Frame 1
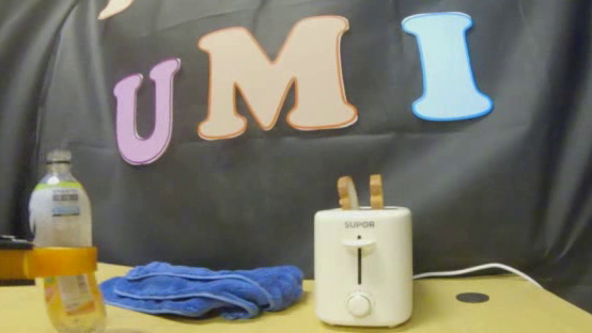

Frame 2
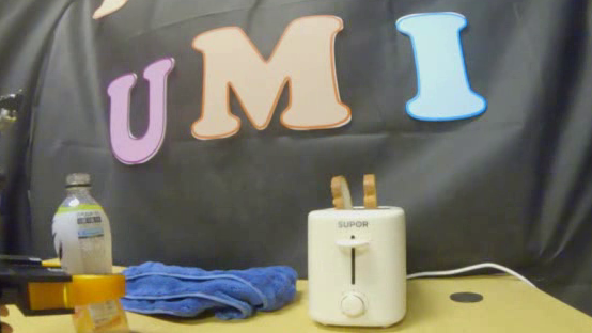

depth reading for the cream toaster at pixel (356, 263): 15in.
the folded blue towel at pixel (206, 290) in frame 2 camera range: 17in.
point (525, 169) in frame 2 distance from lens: 22in.
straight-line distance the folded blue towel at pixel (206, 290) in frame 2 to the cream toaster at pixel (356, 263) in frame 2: 8in.
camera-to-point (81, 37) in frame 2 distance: 39in.
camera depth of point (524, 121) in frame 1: 22in.
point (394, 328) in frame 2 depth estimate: 15in.
